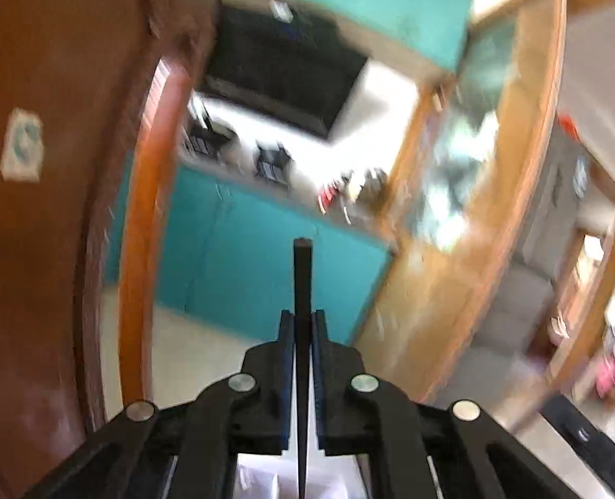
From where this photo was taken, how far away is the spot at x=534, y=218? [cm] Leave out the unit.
152
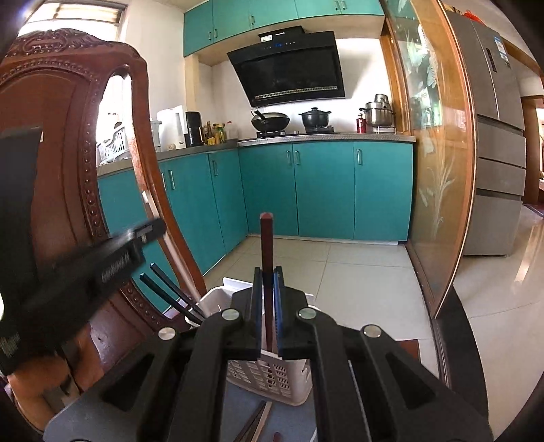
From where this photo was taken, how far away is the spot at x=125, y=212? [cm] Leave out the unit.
72
